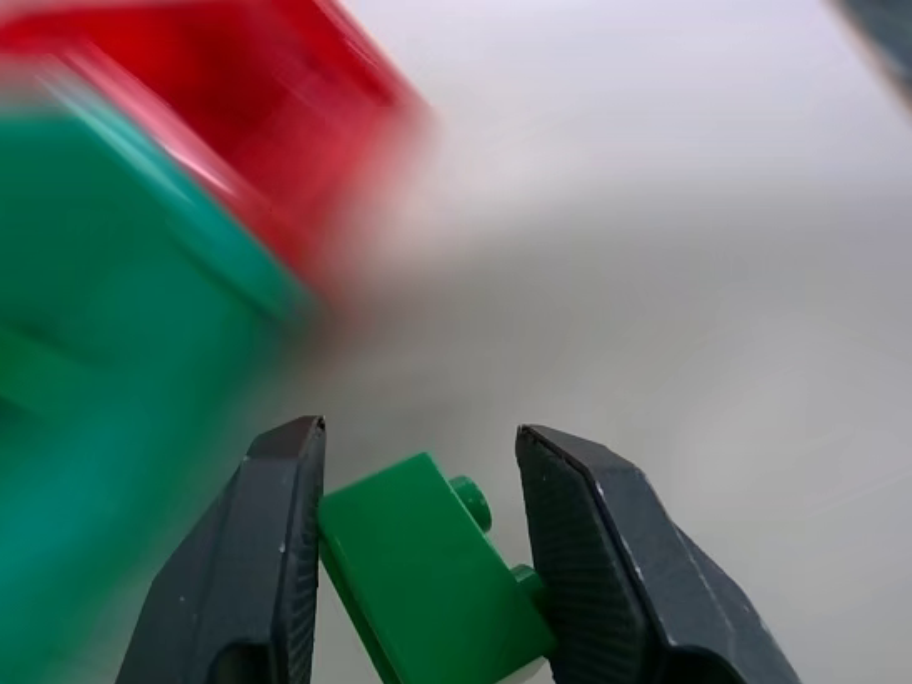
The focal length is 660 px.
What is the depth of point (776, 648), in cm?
6.1
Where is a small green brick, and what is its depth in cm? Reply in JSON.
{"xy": [432, 594], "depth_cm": 8.6}
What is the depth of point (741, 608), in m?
0.06
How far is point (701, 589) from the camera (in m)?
0.06
